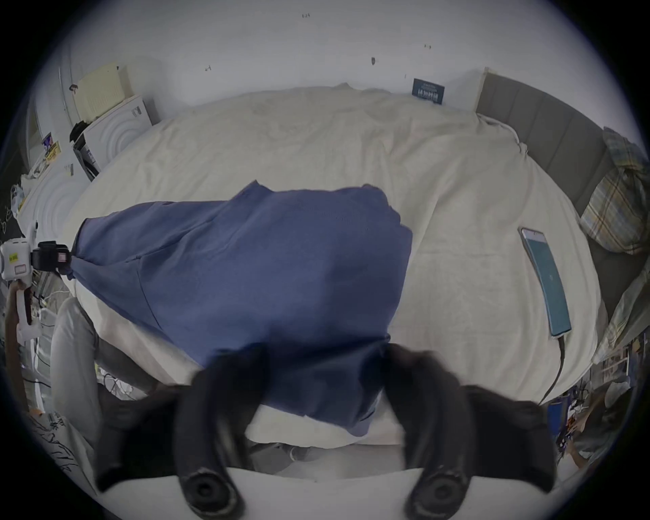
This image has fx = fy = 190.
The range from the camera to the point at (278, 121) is 0.348 m.
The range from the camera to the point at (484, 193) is 0.212 m.
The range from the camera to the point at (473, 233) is 0.178 m.
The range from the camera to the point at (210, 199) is 0.224 m.
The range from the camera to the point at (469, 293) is 0.145 m.
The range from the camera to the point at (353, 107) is 0.407 m.
